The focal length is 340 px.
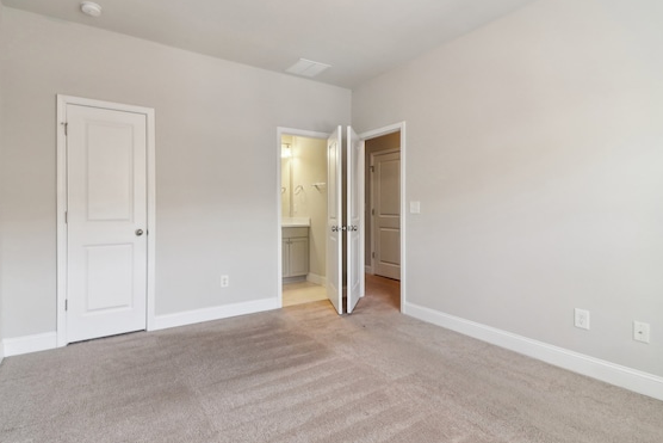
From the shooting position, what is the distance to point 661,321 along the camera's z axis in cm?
216

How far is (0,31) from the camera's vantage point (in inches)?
97.1

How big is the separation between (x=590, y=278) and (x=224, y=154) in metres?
3.28

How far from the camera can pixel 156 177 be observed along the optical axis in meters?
3.13

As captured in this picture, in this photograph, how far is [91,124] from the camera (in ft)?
9.31

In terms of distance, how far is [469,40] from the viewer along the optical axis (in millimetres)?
3101

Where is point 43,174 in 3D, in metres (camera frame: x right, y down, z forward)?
(-2.34, -0.38, 2.66)

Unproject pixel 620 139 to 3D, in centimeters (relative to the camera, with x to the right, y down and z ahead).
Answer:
(184, -53, 227)

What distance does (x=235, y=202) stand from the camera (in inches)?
142

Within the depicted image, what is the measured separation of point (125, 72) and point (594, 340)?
427cm

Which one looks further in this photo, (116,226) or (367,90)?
(367,90)

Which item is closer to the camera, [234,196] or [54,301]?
[54,301]

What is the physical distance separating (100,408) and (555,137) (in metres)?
3.45

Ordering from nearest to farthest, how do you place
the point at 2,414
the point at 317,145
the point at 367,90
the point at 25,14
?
1. the point at 2,414
2. the point at 25,14
3. the point at 367,90
4. the point at 317,145

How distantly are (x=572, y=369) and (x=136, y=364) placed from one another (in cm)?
312

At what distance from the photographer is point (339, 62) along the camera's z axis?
3634 mm

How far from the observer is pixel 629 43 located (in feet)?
7.32

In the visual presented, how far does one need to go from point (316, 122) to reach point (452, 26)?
180 cm

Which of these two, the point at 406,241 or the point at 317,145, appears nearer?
the point at 406,241

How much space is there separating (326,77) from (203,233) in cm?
230

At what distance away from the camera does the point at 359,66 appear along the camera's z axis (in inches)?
147

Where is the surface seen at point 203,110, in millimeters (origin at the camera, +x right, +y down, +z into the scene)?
(-1305, -1124, 3388)

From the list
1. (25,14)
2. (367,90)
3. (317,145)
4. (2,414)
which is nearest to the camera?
(2,414)
